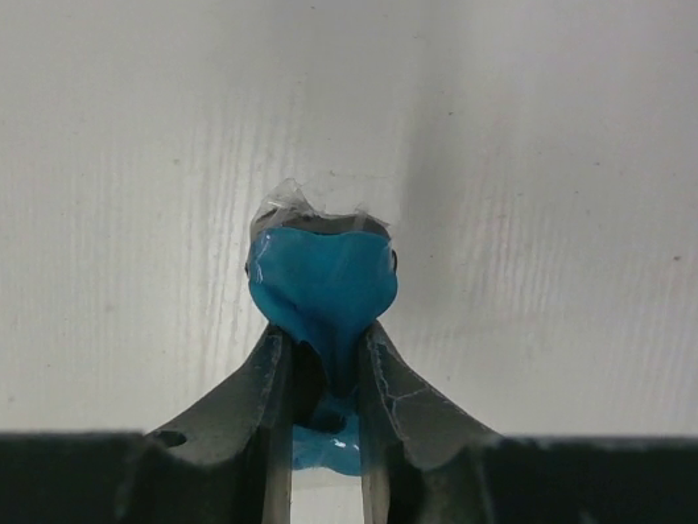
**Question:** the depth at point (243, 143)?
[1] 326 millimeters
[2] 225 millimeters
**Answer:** 2

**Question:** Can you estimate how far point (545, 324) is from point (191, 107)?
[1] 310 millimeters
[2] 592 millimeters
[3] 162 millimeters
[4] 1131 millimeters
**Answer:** 3

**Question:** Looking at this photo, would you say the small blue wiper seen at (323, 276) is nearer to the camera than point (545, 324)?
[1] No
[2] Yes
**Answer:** 2

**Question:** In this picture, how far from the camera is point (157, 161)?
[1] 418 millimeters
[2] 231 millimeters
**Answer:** 2

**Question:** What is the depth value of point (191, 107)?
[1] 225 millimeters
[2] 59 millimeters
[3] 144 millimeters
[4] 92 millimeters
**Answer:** 1

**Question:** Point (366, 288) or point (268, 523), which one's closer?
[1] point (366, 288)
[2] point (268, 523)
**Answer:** 2

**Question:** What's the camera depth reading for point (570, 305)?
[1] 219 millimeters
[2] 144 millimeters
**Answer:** 1

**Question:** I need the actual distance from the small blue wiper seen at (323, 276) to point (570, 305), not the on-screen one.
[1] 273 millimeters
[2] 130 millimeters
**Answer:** 2

